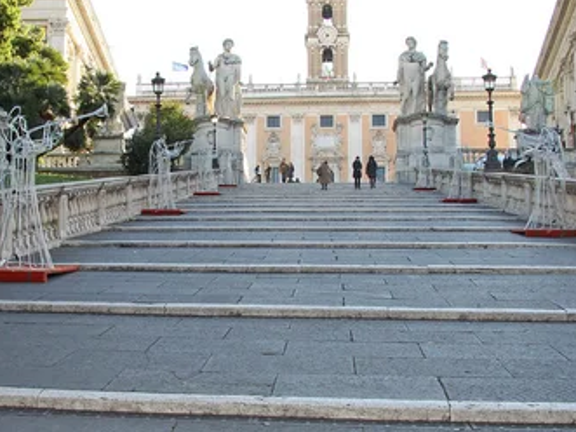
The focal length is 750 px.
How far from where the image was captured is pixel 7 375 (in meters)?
4.28

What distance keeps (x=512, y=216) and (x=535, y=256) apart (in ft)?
18.5

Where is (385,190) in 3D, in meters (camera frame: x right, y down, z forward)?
(3.08, -0.79, 24.00)

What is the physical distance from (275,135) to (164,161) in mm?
57666

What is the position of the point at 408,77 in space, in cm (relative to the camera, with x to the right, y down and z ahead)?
(437, -504, 2780)

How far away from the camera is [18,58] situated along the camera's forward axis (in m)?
33.5

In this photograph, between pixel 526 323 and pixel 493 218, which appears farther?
pixel 493 218

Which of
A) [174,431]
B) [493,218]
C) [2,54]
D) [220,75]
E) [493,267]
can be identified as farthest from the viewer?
[2,54]

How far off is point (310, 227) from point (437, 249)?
10.1 ft

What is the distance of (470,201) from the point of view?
18676 mm

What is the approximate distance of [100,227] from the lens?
13.0 meters

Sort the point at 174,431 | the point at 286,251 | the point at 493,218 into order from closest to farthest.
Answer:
the point at 174,431
the point at 286,251
the point at 493,218

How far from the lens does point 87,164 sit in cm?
3185

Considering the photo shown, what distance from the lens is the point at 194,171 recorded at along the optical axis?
22230 mm

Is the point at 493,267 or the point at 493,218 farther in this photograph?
the point at 493,218

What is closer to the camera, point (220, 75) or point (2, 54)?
point (220, 75)

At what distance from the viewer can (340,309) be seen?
20.0ft

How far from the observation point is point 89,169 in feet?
102

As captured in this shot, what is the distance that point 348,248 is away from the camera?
34.4 feet

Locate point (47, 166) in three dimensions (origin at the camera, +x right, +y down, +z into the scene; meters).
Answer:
(-10.21, -2.10, 31.44)

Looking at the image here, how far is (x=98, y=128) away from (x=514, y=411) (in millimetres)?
33099

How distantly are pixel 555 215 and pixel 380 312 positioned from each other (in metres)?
7.54

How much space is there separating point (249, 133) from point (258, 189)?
50160 millimetres
